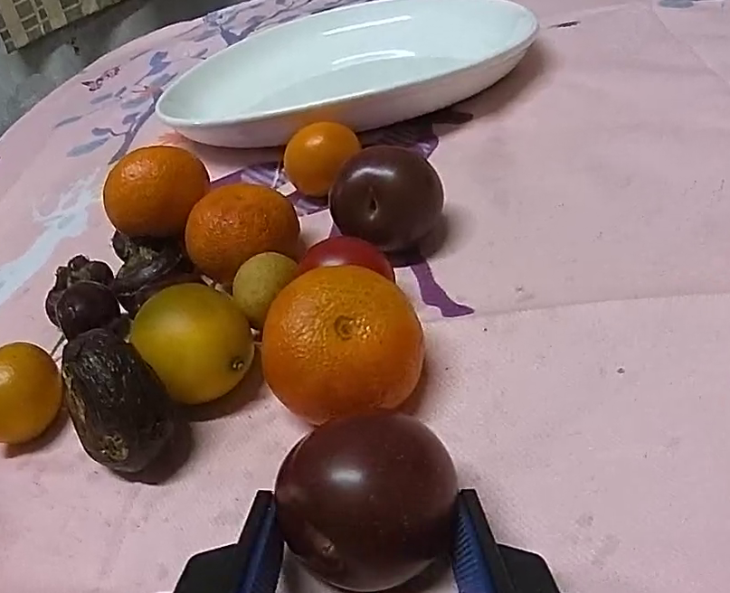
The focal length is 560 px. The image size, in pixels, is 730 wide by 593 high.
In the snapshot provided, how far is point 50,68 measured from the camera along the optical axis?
4.232ft

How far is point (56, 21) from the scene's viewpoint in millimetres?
1094

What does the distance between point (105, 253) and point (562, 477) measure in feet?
0.834

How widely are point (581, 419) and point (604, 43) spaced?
0.309 meters

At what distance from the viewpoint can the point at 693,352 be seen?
135mm

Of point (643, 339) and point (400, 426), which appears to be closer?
point (400, 426)

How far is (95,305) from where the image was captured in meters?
0.203

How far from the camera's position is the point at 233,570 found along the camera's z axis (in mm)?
81

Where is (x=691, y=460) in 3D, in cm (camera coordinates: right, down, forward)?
(7.8, 3.7, 11.2)

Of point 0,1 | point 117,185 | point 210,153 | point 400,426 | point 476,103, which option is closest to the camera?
point 400,426

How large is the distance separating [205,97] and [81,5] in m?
1.082

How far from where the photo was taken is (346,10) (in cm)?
44.1

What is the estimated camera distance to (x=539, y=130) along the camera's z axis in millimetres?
256

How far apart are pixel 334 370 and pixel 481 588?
68 mm

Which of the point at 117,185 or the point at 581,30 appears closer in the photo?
the point at 117,185

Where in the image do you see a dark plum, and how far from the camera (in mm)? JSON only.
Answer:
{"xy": [365, 493], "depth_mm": 95}

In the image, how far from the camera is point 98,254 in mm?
281

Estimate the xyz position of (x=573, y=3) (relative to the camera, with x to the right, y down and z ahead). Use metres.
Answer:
(0.186, -0.273, 0.433)
